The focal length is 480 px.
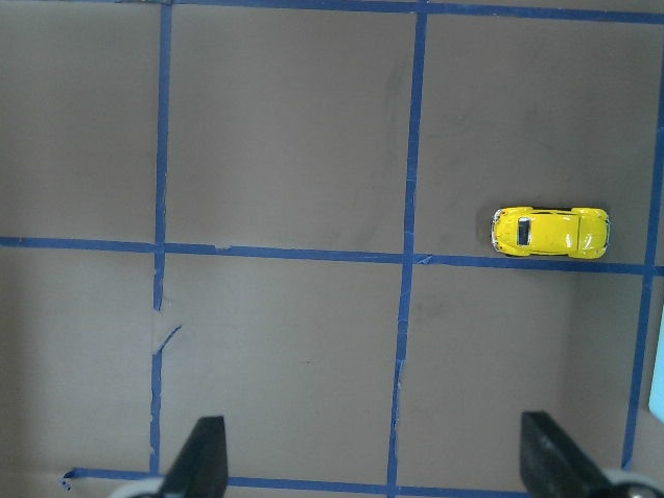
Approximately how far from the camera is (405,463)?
49.6 centimetres

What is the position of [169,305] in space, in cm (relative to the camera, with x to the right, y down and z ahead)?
(-16.3, 5.7, 48.6)

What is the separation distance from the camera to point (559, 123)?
46.2 centimetres

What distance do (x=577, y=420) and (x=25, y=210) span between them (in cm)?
59.4

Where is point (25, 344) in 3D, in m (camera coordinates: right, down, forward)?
(-0.312, 0.097, 0.494)

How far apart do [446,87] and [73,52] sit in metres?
0.360

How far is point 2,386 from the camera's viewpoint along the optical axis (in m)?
0.498

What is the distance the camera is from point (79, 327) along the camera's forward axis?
49.1cm

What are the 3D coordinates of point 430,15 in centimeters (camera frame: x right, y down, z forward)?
(9.3, -22.2, 45.4)

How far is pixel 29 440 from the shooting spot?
0.503 metres

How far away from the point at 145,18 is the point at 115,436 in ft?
1.374

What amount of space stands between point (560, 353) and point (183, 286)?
15.11 inches

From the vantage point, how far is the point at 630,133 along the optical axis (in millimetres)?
461

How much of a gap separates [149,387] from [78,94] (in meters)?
0.299

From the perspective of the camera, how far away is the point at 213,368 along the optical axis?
1.612 ft

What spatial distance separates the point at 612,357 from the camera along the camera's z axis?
18.95 inches

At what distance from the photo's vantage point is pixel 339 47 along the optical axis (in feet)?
1.506

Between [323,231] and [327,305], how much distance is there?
7.4cm
